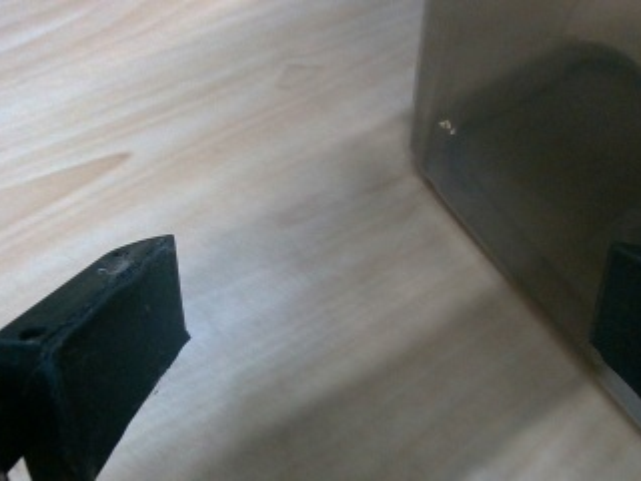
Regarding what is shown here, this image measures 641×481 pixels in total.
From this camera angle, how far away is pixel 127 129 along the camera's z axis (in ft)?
0.558

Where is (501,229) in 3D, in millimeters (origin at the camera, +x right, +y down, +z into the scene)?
(62, -4, 144)

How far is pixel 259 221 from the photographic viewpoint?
0.502 ft

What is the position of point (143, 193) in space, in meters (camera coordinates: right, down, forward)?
(-0.063, -0.017, 0.158)

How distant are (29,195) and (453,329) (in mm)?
153

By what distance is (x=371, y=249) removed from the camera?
5.85 inches

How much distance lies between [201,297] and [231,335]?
0.016 m

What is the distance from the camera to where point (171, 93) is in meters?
0.178

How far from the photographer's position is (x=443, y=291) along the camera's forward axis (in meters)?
0.142

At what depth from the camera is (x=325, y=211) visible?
15.5 centimetres

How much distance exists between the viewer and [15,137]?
168mm

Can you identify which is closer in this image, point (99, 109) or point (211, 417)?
point (211, 417)

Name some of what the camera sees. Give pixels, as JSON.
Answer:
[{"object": "box", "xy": [613, 129]}]

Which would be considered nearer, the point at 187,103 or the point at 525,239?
the point at 525,239

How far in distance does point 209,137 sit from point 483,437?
14.0 cm

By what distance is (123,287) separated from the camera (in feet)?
0.239

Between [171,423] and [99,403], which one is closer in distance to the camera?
[99,403]
